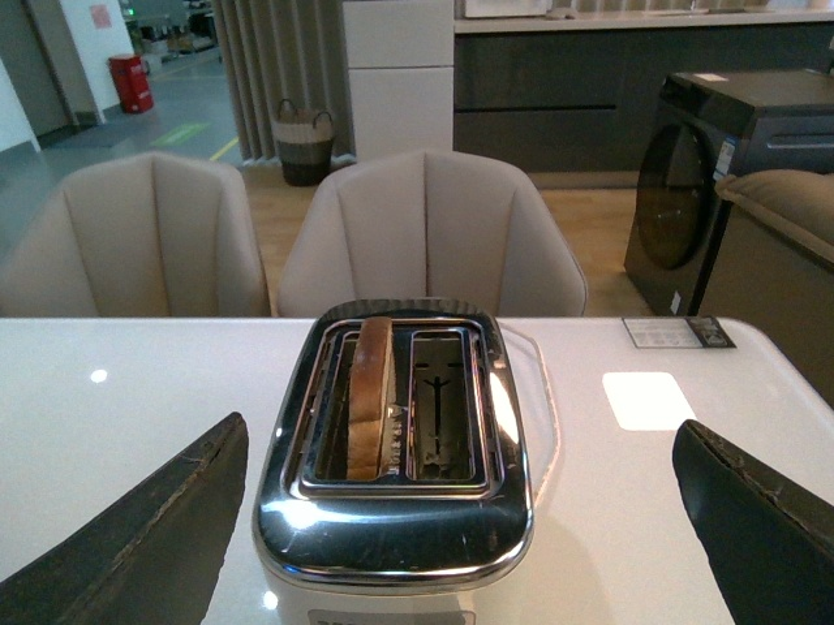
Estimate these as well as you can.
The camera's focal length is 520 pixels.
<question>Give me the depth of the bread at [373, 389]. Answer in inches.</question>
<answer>11.9 inches.</answer>
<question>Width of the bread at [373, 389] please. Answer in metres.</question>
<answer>0.022 metres.</answer>
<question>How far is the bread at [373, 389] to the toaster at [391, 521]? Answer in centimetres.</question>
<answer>7.4 centimetres.</answer>
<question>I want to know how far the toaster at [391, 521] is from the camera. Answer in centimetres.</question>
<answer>26.5 centimetres.</answer>
